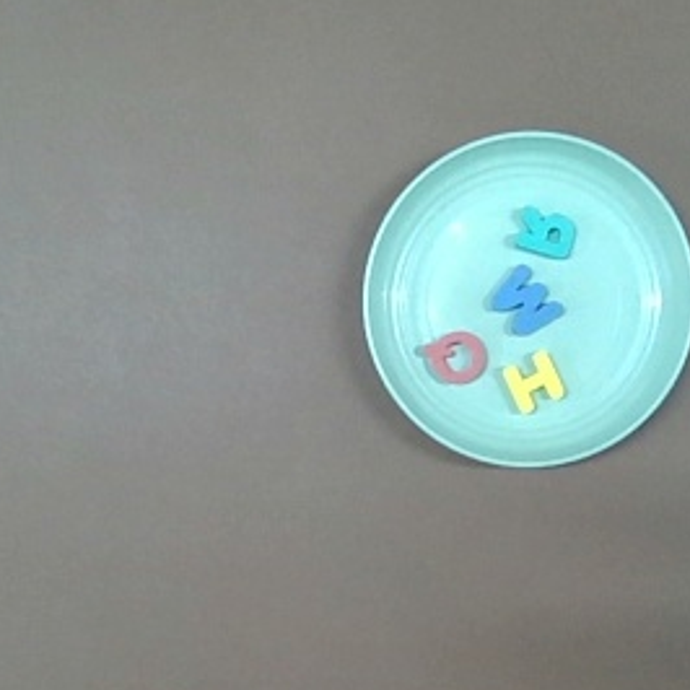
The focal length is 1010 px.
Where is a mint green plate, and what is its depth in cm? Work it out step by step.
Position in the image: (525, 211)
Edges: (530, 133), (530, 465)
Span in the image = 465 - 133 = 332 px
Physical span ≈ 19.9 cm
Depth = focal length · physical span / span in the image = 1010 · 19.9 / 332 = 60.5 cm
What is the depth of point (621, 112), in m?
0.614
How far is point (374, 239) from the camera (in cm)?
62.7
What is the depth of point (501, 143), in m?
0.598
